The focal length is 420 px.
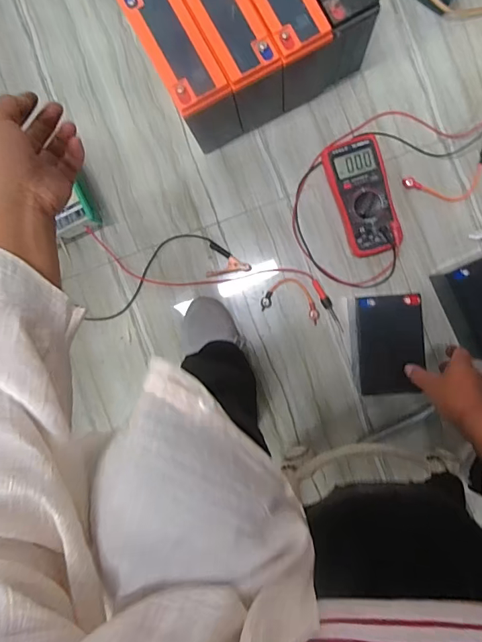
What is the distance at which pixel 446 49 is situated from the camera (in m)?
0.702

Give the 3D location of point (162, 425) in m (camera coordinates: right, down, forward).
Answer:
(-0.051, 0.069, 0.299)

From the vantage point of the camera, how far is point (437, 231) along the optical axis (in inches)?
28.26

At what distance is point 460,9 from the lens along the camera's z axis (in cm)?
68.9

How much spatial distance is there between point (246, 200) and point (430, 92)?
0.391m

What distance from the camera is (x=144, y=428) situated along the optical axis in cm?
29.9

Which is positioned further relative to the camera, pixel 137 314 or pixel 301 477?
pixel 137 314

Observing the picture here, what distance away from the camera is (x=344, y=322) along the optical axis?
74.4 centimetres

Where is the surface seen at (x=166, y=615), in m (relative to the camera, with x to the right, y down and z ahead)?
(-0.038, 0.158, 0.245)

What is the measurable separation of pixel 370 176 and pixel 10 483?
2.097 ft

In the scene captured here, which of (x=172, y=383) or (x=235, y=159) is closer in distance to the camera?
(x=172, y=383)

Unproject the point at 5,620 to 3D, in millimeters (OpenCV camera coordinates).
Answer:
(-110, 142, 226)

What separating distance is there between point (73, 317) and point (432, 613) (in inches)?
12.96

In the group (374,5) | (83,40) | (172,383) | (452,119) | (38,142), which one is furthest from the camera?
(83,40)

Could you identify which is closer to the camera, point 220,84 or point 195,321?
point 220,84

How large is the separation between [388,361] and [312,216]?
0.953 feet

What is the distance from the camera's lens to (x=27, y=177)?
1.180ft

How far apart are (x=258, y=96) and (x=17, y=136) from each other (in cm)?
42.1

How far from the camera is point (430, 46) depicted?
0.705 metres

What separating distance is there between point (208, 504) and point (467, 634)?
0.171 meters

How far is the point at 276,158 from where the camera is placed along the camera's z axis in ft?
2.467

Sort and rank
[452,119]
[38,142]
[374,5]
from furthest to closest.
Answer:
[452,119], [374,5], [38,142]

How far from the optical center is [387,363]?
64.7 centimetres
